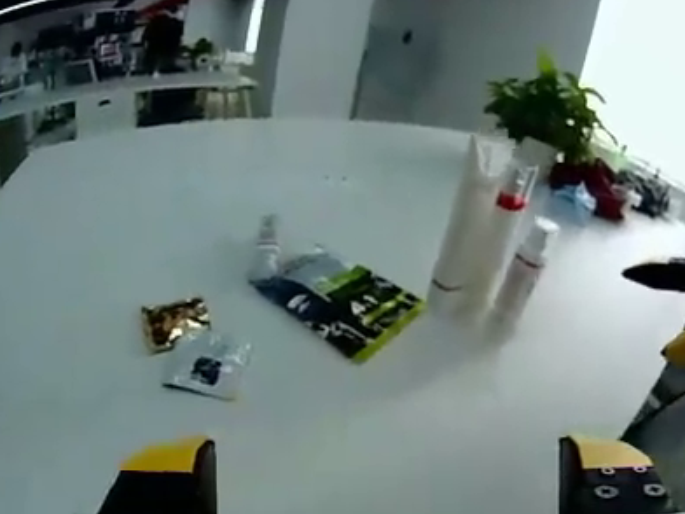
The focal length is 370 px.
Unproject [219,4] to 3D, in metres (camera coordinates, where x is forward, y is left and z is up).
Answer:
(4.716, 2.080, 4.089)

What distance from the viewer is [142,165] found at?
653 mm

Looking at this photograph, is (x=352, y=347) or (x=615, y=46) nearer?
(x=352, y=347)

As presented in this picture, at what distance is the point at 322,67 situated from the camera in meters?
2.63

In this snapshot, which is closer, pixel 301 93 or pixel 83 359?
pixel 83 359

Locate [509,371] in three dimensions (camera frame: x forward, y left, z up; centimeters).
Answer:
(30.9, -15.5, -10.6)

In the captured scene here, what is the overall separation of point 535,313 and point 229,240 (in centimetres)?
38.4

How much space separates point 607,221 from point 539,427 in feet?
2.71

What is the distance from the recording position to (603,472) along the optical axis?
0.07 metres

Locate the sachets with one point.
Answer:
(338, 301)

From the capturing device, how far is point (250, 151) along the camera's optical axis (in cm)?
78.4

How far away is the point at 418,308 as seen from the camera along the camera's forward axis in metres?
0.38

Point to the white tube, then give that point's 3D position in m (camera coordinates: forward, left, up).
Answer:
(467,219), at (0.319, -0.112, 0.035)

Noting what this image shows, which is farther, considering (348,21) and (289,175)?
(348,21)

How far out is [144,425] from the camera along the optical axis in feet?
0.71

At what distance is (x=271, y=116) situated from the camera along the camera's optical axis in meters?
2.68

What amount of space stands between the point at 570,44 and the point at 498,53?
0.58m

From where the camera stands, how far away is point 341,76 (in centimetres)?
274.9

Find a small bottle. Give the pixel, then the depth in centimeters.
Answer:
(268,242), 39.7 centimeters

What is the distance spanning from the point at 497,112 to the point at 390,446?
3.236 ft
